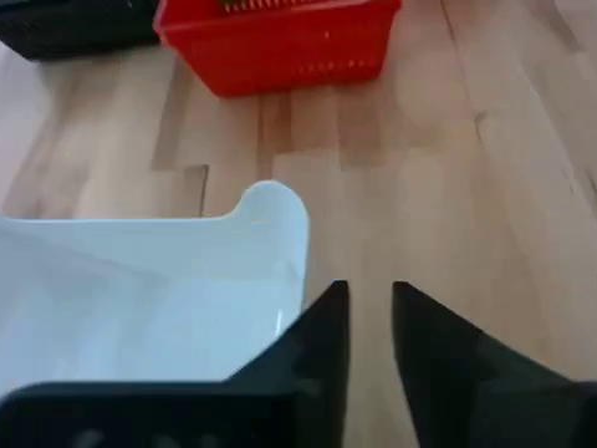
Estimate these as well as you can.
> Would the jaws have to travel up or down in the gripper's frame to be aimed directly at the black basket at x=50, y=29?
It's up.
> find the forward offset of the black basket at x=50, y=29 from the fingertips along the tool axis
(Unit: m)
Looks like 0.263 metres.
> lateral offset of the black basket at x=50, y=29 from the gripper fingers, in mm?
Probably 243 millimetres left.
